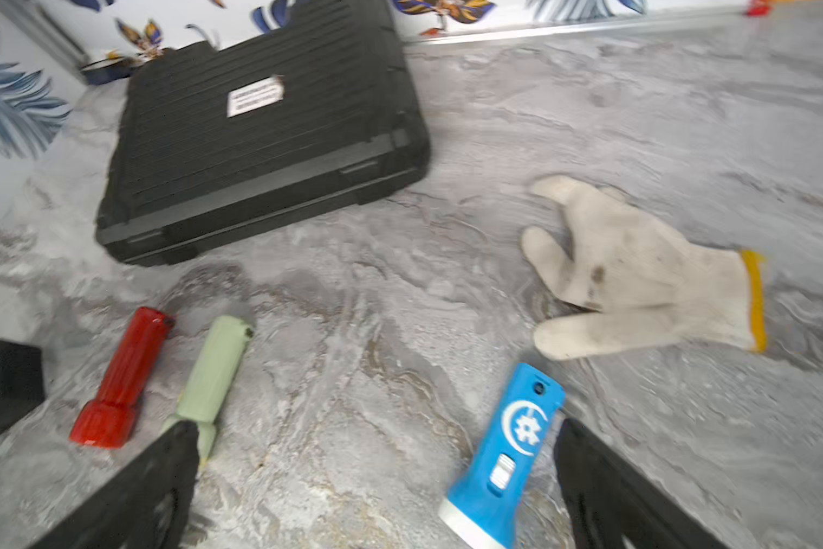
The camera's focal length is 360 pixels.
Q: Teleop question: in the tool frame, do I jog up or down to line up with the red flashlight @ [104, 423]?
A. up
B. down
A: B.
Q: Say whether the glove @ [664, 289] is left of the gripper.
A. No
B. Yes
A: A.
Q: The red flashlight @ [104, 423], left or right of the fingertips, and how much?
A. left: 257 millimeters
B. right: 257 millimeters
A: A.
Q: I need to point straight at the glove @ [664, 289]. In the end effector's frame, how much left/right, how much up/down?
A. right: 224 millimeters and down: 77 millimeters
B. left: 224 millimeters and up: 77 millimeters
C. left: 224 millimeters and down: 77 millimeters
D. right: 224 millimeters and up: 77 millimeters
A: A.
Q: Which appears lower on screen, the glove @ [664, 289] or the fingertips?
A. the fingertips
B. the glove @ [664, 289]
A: A.
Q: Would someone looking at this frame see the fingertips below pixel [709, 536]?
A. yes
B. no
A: B.
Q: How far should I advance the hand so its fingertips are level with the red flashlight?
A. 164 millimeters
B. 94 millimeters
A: A.
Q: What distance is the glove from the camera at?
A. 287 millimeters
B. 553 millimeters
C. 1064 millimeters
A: A.
